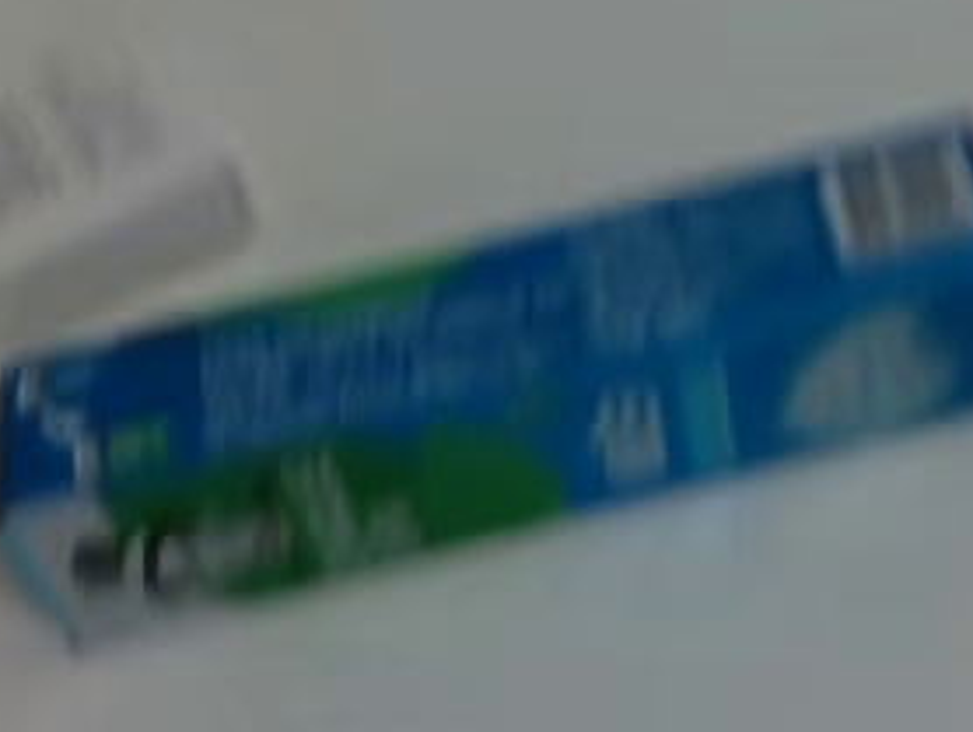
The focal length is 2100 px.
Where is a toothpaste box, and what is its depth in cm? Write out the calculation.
Location: (358, 422)
Edge pixels: (467, 248), (538, 523)
Size in pixels = √((538 - 467)² + (523 - 248)²) = 284 px
True size ≈ 6.6 cm
Depth = focal length · true size / size in pixels = 2100 · 6.6 / 284 = 48.8 cm
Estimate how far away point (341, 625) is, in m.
0.48
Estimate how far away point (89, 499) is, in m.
0.45
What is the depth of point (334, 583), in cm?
48.6
